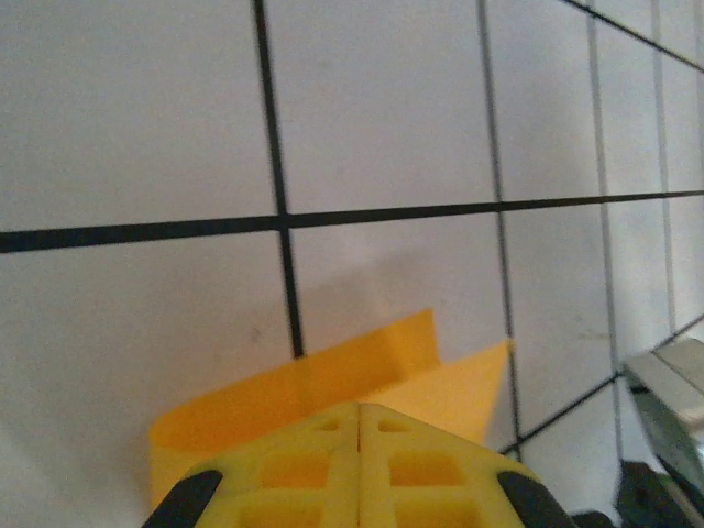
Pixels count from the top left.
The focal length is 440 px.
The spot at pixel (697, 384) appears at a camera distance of 11.6 centimetres.
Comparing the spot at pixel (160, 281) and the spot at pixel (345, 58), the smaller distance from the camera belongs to the spot at pixel (160, 281).
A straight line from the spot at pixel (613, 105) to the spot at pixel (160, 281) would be 26.3 centimetres long.
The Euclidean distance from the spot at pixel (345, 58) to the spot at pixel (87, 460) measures 12.1 centimetres.
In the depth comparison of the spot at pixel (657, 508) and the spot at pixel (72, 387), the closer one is the spot at pixel (72, 387).
